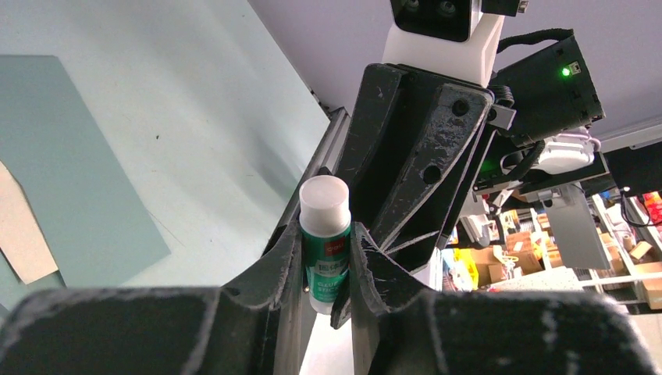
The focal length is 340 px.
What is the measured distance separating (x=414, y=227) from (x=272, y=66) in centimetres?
51.6

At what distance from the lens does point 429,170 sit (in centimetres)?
15.9

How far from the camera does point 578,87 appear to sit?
0.651 ft

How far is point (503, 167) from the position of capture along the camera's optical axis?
0.949 feet

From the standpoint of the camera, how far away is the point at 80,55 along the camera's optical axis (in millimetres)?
339

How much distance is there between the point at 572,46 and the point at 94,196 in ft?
1.305

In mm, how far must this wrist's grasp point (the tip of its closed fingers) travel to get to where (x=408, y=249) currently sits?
63

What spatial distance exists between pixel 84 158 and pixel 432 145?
323 mm

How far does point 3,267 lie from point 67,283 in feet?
0.140

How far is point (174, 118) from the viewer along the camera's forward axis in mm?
409

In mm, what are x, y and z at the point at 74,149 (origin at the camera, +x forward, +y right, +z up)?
(310, -242, 36)

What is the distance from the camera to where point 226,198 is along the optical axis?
0.439 metres

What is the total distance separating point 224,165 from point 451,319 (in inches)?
17.75

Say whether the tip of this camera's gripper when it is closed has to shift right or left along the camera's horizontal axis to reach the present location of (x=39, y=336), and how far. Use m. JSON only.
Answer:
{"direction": "left", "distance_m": 0.026}

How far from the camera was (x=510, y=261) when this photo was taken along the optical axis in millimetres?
3718

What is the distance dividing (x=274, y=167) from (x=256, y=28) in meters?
0.271

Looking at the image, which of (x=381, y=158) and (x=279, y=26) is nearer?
(x=381, y=158)

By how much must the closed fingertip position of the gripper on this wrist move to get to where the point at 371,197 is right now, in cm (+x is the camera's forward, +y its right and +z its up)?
(2.3, 2.1, 1.4)

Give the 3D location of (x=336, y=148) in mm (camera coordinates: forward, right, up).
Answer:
(711, 5, 82)

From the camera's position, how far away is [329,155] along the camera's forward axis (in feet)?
2.225

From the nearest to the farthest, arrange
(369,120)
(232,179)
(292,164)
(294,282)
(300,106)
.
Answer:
(294,282) < (369,120) < (232,179) < (292,164) < (300,106)

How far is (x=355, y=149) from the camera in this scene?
174 millimetres

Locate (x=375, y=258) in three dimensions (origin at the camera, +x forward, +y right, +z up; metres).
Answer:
(0.100, 0.013, -0.021)

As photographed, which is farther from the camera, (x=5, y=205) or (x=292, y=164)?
(x=292, y=164)

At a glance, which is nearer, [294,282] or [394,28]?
[294,282]

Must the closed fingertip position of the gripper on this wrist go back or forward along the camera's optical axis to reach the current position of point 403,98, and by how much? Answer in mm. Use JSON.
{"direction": "forward", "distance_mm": 24}

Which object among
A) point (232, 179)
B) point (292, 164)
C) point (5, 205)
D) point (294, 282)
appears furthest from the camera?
point (292, 164)
